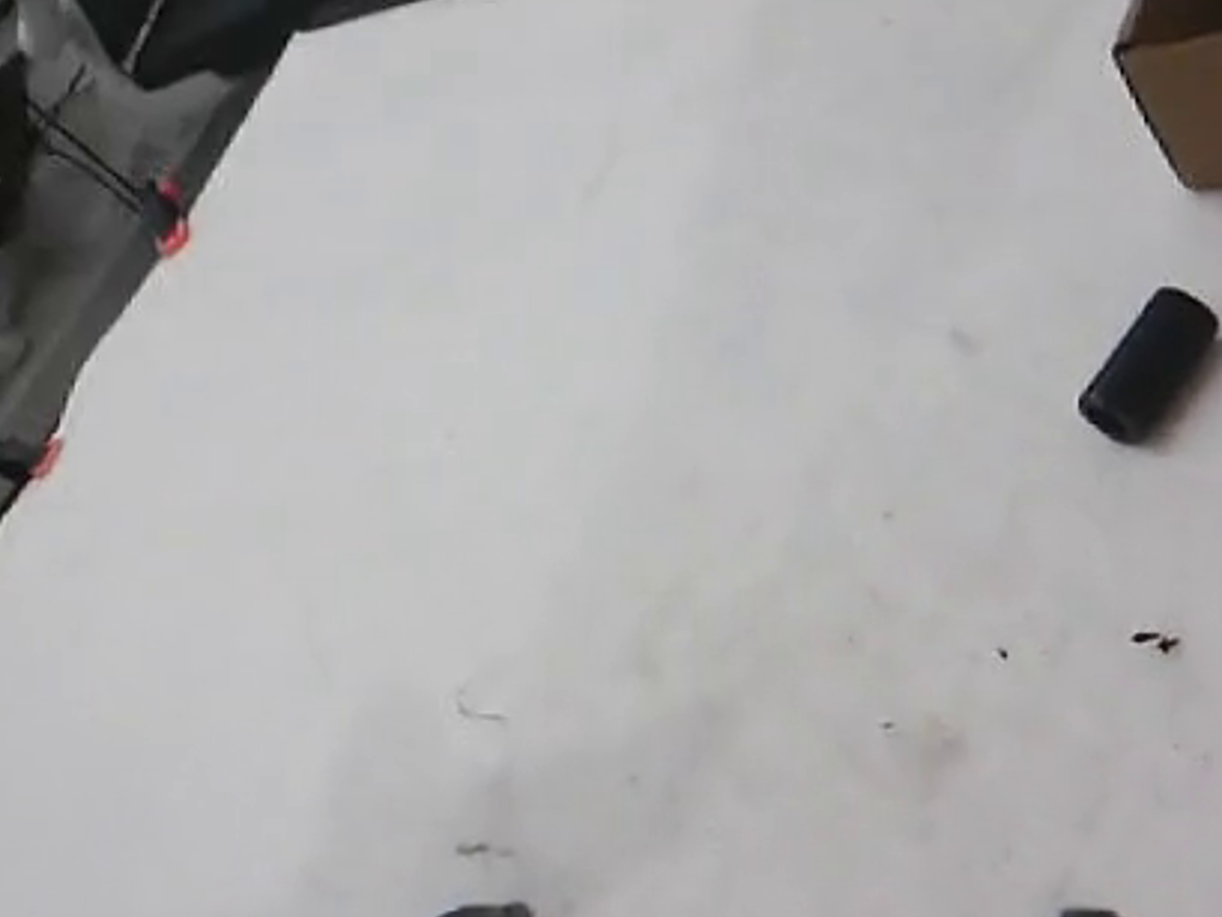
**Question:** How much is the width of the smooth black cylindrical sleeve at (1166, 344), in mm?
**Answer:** 19

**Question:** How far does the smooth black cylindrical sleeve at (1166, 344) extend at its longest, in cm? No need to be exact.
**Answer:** 4

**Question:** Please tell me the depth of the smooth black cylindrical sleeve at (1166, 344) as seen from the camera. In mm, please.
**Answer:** 351

